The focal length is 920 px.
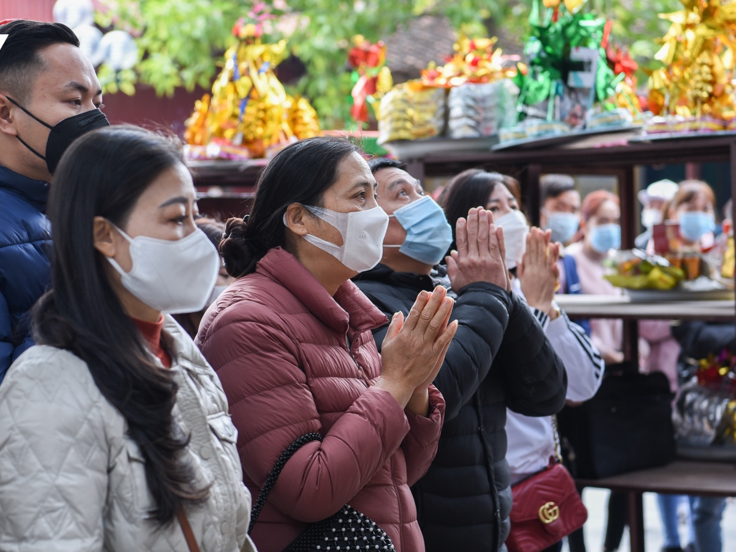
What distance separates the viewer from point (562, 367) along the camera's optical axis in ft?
9.35

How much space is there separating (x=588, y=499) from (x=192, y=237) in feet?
20.1

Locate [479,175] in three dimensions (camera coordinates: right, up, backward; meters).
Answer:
(0.41, 0.37, -3.36)

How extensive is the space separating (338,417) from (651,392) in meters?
2.38

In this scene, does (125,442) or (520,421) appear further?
(520,421)

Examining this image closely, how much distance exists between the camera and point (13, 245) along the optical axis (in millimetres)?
1818

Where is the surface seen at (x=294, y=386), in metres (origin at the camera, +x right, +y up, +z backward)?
(-0.15, -0.23, -1.92)

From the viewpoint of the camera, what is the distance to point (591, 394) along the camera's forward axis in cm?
332

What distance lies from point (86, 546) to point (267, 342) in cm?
66

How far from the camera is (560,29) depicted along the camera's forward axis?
12.4 feet

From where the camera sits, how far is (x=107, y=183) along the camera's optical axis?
1.50 m

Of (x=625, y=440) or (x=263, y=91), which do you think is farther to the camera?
(x=263, y=91)

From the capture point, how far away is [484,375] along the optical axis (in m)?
2.52

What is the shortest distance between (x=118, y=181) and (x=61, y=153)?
1.58 ft

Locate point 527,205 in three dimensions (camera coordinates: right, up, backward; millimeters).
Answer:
(690, 304, -4006)

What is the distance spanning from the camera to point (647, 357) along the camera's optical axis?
5.60 metres

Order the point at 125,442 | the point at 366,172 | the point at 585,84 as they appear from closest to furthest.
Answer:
the point at 125,442 < the point at 366,172 < the point at 585,84

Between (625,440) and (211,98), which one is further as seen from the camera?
(211,98)

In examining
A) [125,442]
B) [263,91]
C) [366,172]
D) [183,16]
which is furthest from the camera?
[183,16]

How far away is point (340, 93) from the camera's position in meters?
10.3

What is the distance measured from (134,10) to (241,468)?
9507 millimetres

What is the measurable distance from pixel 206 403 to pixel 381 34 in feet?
29.8

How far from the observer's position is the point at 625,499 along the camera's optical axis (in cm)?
551
